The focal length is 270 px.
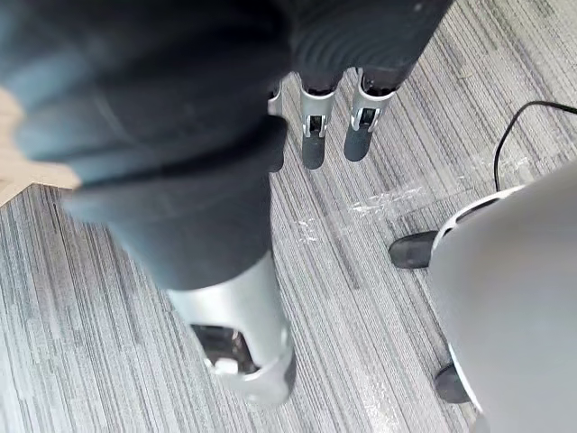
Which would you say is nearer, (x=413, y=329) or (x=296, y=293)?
(x=413, y=329)

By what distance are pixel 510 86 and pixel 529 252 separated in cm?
57.8

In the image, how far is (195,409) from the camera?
70.2cm

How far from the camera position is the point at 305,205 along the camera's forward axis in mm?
631

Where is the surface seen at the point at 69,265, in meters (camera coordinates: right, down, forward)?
(-0.706, 0.131, 0.913)

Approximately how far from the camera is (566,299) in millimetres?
113

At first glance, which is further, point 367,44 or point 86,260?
point 86,260

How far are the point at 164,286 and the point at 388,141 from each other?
2.024ft

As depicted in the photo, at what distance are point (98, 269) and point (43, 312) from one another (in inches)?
12.84

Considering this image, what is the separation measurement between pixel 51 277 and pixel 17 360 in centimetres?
38.4

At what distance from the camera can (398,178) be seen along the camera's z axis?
0.57 meters

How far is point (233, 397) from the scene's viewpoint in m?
0.66

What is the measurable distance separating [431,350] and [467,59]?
1.924 ft

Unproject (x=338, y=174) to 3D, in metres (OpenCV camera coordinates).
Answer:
(0.130, -0.116, 0.611)

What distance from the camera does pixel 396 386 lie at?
54.6cm

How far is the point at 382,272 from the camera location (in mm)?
568

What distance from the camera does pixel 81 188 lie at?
42 mm

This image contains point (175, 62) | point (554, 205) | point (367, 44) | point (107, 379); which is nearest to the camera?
point (175, 62)

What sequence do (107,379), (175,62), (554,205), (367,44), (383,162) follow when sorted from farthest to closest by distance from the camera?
1. (107,379)
2. (383,162)
3. (554,205)
4. (367,44)
5. (175,62)

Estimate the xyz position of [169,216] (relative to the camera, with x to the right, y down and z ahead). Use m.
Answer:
(-0.018, -0.002, 0.045)

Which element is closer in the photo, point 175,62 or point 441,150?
point 175,62

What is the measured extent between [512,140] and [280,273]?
53.4cm

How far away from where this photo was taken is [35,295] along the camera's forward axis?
980mm
